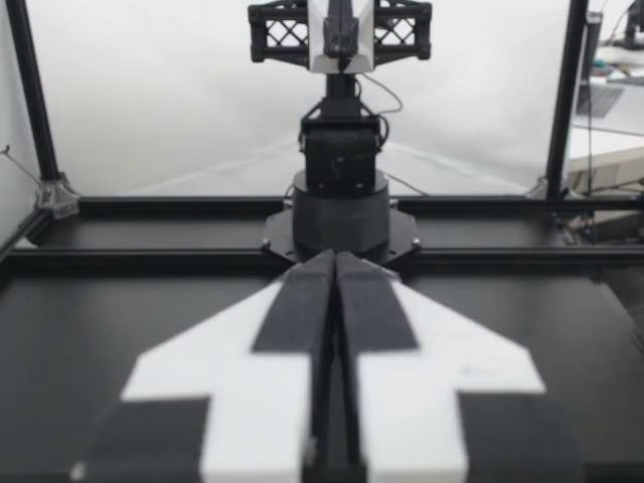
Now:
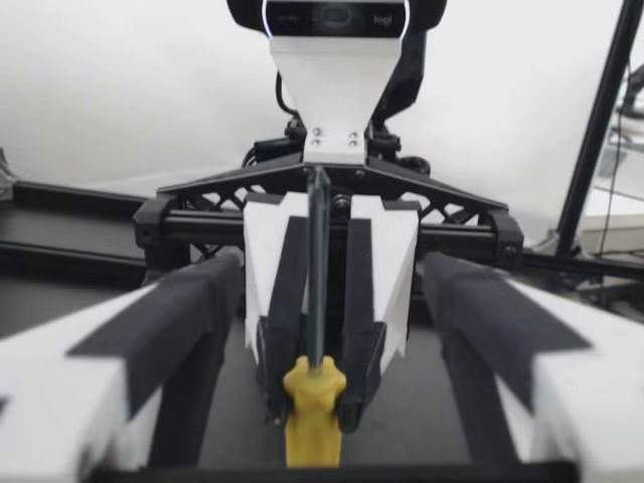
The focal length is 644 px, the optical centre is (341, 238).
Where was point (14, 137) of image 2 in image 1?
[72, 160]
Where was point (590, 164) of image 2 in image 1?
[565, 115]
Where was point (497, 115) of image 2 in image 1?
[480, 82]
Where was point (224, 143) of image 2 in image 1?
[247, 139]
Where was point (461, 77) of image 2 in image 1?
[443, 53]
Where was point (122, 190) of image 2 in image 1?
[167, 192]
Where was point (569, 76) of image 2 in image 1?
[537, 40]
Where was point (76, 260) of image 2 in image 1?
[141, 256]
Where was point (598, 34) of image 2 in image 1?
[557, 0]
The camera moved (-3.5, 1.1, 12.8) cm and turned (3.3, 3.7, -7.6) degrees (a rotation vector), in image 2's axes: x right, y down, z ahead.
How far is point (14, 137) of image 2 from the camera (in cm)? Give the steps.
Match in image 1: (72, 160)
Lens distortion: small
Without the rotation = (72, 160) rotated by (-3.3, -3.7, 7.6) degrees = (35, 157)
Parallax in x = 35 - 14 = 21 px
Pixels from centre = 35 - 341 = -306 px
Depth = (focal length × move right - pixels from centre × move ahead) / parallax = (644 × (-3.5) - (-306) × 12.8) / 21 = (-2254 - (-3916.8)) / 21 = 1662.8 / 21 = 79.2 cm
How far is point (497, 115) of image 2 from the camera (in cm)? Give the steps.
Match in image 1: (480, 82)
Lens distortion: small
Without the rotation = (480, 82) rotated by (-3.3, -3.7, 7.6) degrees = (452, 139)
Parallax in x = 452 - 497 = -45 px
Pixels from centre = 452 - 341 = 111 px
Depth = (focal length × move right - pixels from centre × move ahead) / parallax = (644 × (-3.5) - 111 × 12.8) / (-45) = (-2254 - 1420.8) / (-45) = -3674.8 / (-45) = 81.7 cm
